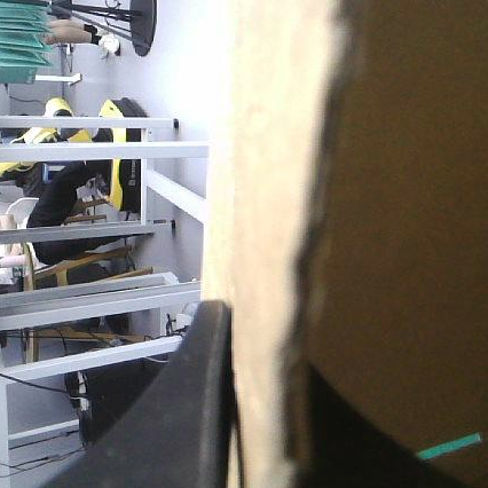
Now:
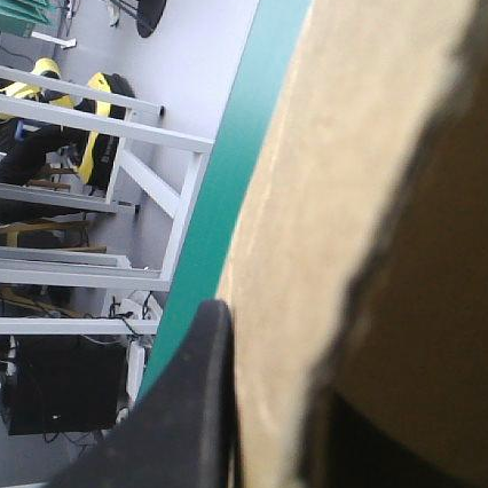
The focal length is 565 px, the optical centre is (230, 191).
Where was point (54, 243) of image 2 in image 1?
[102, 273]
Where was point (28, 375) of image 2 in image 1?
[101, 406]
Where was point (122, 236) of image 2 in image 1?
[164, 253]
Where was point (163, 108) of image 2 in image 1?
[176, 120]
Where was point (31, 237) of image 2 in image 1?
[79, 272]
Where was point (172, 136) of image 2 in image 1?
[189, 147]
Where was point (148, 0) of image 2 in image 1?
[138, 19]
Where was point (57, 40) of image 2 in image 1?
[63, 78]
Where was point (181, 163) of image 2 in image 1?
[202, 171]
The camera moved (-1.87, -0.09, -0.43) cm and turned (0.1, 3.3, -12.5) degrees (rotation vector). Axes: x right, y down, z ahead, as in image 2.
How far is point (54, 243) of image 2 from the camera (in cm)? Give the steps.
Match in image 1: (102, 273)
Lens distortion: small
With the camera's turn undone = (102, 273) rotated by (-0.1, -3.3, 12.5) degrees = (52, 242)
Parallax in x = 52 - 54 = -2 px, too small to triangulate
Depth by eye ≈ 363.3 cm
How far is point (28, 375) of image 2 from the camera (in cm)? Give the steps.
Match in image 1: (101, 406)
Lens distortion: small
With the camera's turn undone = (101, 406) rotated by (-0.1, -3.3, 12.5) degrees = (22, 374)
Parallax in x = 22 - 28 = -6 px, too small to triangulate
Depth by eye ≈ 203.7 cm
